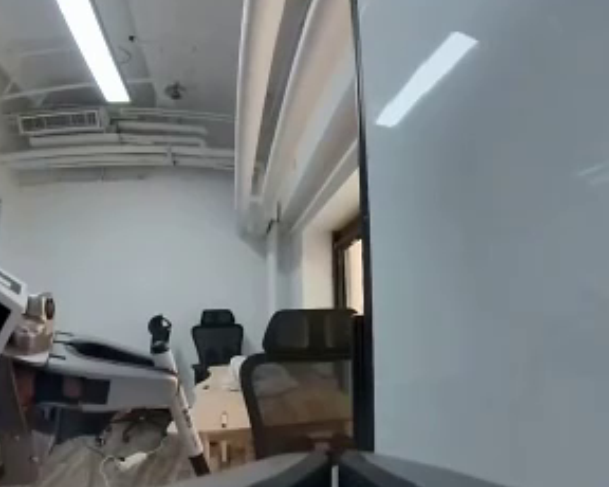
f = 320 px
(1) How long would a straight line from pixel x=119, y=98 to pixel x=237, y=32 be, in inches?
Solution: 38.7 in
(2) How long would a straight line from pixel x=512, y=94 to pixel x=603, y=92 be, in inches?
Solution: 2.5 in
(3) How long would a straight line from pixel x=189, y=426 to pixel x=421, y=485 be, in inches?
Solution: 8.7 in
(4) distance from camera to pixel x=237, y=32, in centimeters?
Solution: 211.6 cm
